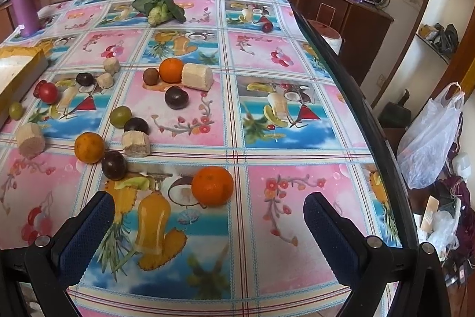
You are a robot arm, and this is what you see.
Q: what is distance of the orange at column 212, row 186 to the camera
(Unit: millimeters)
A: The depth is 175 mm.
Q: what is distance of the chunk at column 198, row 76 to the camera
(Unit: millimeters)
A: The depth is 272 mm.
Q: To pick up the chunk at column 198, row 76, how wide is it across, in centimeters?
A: Roughly 4 cm.
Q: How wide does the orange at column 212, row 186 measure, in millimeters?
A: I'd estimate 35 mm.
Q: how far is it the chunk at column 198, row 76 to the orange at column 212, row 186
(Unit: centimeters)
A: That's roughly 15 cm.
